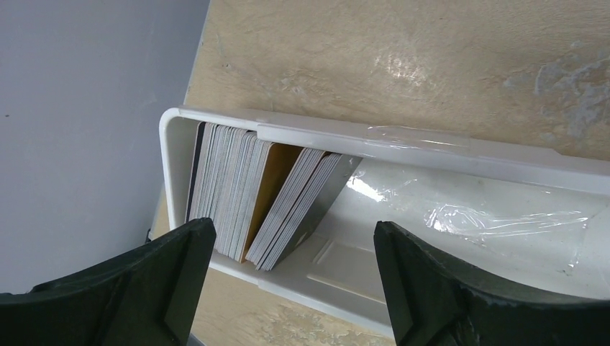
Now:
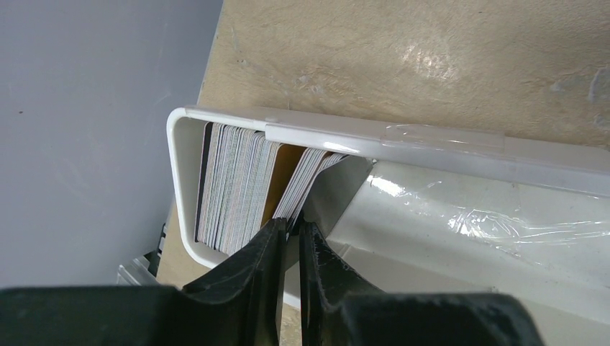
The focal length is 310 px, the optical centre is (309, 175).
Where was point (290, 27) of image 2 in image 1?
[272, 33]
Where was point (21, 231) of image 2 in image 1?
[3, 236]
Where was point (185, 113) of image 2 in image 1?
[178, 113]
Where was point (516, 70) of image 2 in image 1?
[474, 68]
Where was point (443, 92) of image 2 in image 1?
[412, 90]
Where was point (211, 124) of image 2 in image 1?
[203, 124]
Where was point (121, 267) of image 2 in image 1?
hidden
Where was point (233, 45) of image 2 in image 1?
[218, 51]
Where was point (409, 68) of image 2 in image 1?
[382, 69]
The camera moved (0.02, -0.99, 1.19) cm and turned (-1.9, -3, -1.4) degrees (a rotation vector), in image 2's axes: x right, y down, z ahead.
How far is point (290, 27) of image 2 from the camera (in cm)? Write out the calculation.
Same point in image 1: (272, 33)
Lens distortion: small
Corrected for the turn = (272, 33) rotated by (1.9, 3, 1.4) degrees = (292, 20)
Parallax in y = 20 - 27 = -7 px, too small to triangulate
Depth ≈ 18.4 cm
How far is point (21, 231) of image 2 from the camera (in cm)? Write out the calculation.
Same point in image 1: (3, 236)
Lens distortion: small
Corrected for the turn = (3, 236) rotated by (1.9, 3, 1.4) degrees = (34, 216)
Parallax in y = 216 - 231 = -15 px
Pixels from centre = 216 - 175 = 41 px
Depth = (focal length × move down - pixels from centre × move ahead) / parallax = (310 × (-0.99) - 41 × 1.19) / (-15) = (-306.9 - 48.79) / (-15) = -355.69 / (-15) = 23.7 cm
